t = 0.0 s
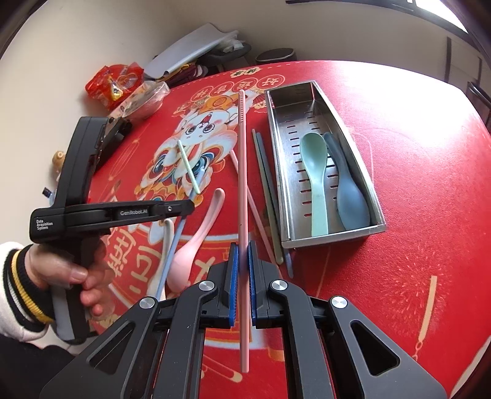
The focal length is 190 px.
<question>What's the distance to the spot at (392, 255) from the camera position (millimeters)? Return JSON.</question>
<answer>{"answer_mm": 144}</answer>
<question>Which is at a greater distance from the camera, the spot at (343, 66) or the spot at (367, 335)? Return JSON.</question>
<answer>{"answer": "spot at (343, 66)"}</answer>
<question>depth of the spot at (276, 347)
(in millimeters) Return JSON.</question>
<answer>{"answer_mm": 145}</answer>
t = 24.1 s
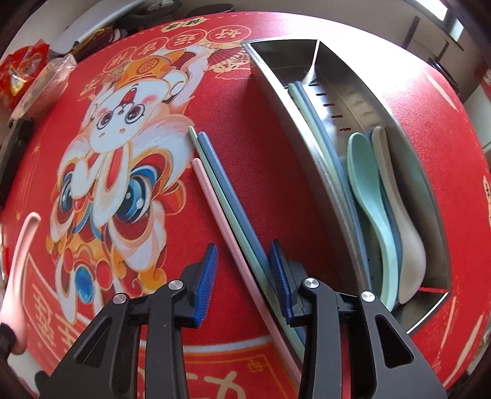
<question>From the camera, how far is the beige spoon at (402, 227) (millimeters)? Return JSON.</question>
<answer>{"answer_mm": 103}</answer>
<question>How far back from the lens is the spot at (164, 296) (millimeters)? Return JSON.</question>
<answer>{"answer_mm": 68}</answer>
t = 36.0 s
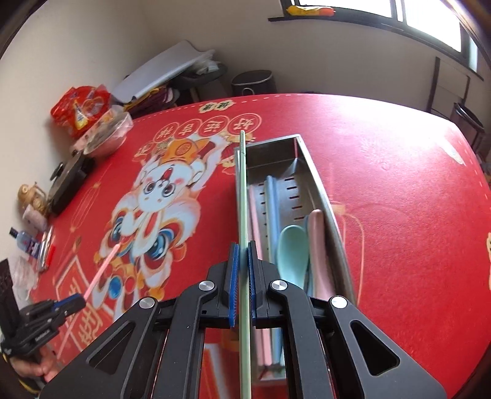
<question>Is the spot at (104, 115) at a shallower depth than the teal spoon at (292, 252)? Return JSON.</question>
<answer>{"answer": false}</answer>
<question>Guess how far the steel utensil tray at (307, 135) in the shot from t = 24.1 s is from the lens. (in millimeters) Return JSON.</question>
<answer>{"answer_mm": 103}</answer>
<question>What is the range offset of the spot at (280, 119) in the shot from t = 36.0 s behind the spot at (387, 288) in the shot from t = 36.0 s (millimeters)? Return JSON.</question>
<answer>{"answer_mm": 203}</answer>
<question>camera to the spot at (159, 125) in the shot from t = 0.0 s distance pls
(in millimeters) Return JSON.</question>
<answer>{"answer_mm": 488}</answer>
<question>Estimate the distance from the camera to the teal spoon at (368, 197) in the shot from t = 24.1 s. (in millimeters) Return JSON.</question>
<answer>{"answer_mm": 116}</answer>
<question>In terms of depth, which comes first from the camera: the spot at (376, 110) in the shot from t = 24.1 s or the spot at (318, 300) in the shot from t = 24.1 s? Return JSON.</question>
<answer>{"answer": "spot at (318, 300) in the shot from t = 24.1 s"}</answer>
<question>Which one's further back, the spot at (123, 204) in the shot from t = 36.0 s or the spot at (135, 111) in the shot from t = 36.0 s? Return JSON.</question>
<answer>{"answer": "spot at (135, 111) in the shot from t = 36.0 s"}</answer>
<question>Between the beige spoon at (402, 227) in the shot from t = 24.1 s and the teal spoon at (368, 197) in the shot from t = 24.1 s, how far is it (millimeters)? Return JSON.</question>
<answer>{"answer_mm": 38}</answer>
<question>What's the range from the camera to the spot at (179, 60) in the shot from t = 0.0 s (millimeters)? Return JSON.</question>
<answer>{"answer_mm": 716}</answer>
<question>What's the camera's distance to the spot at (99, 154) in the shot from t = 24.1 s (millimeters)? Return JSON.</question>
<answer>{"answer_mm": 162}</answer>
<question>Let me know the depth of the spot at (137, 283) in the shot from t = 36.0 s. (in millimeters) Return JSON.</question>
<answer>{"answer_mm": 225}</answer>
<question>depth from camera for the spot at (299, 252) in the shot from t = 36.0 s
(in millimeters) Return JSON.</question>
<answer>{"answer_mm": 186}</answer>
